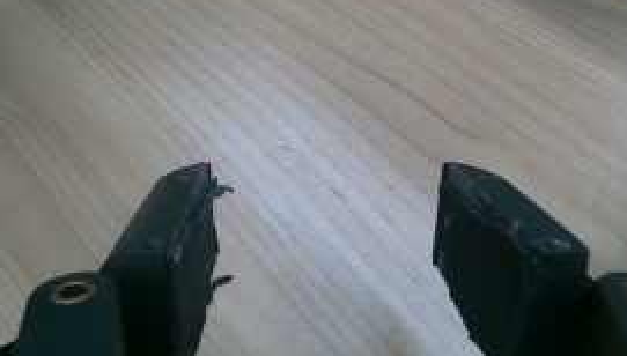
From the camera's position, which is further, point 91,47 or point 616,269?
point 91,47

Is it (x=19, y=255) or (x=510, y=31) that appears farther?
(x=510, y=31)

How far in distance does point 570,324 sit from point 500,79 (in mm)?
127

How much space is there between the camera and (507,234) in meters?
0.076

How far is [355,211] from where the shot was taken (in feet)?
0.530

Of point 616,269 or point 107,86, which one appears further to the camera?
point 107,86

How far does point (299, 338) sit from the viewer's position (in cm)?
14.4

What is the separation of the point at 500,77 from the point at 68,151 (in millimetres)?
158

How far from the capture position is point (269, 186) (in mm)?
167

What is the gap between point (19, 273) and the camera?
156 millimetres

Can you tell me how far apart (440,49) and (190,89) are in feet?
0.312

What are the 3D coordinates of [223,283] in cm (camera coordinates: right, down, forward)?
(-2.8, 3.2, 15.2)

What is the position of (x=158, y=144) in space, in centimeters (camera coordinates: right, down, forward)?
(-5.5, -1.2, 17.7)

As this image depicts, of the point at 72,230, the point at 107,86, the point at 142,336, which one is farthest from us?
the point at 107,86

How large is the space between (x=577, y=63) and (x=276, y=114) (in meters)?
0.110

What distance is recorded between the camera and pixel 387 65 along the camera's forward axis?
0.189 m

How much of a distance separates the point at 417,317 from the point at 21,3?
20.9 centimetres

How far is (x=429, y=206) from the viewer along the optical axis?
161 millimetres

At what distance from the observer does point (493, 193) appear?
8.7 cm

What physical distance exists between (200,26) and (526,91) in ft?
0.416

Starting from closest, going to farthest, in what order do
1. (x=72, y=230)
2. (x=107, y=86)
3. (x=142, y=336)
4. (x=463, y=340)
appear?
(x=142, y=336) < (x=463, y=340) < (x=72, y=230) < (x=107, y=86)

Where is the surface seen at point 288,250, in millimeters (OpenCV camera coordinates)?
(-8, 23, 156)

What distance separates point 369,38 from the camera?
19.5 cm
